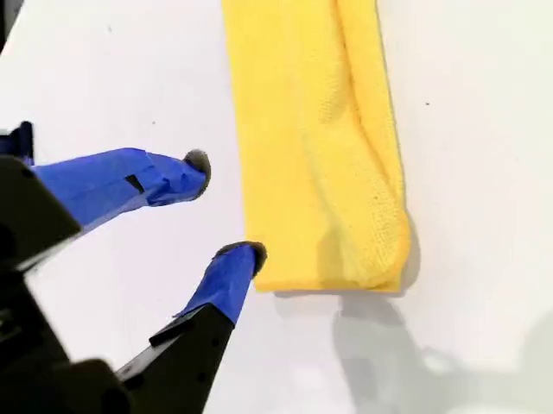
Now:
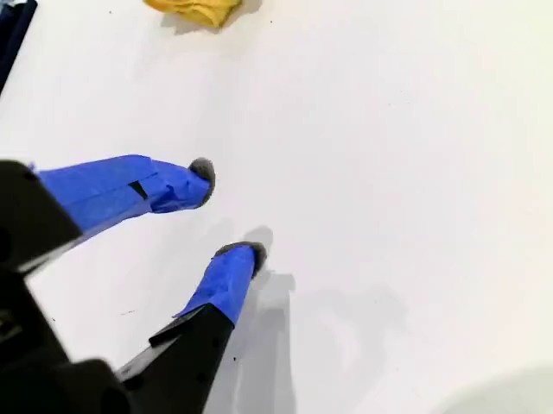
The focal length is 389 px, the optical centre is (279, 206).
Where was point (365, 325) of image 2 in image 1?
out of view
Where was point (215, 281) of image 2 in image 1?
on the gripper
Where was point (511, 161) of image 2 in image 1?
out of view
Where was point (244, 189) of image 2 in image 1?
[492, 308]
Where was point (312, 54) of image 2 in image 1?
[516, 145]
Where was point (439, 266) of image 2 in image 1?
out of view
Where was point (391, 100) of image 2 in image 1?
out of view
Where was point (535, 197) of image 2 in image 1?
out of view
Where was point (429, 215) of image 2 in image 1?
out of view
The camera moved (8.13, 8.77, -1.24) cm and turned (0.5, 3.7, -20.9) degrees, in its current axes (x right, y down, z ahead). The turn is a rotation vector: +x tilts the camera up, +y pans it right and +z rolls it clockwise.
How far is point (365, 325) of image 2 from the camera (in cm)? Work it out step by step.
Match in image 1: out of view, so can't triangulate
Estimated depth ≈ 13.7 cm
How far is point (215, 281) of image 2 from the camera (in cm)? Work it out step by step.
Match in image 1: it moves with the camera, so can't triangulate
Estimated depth ≈ 11.5 cm
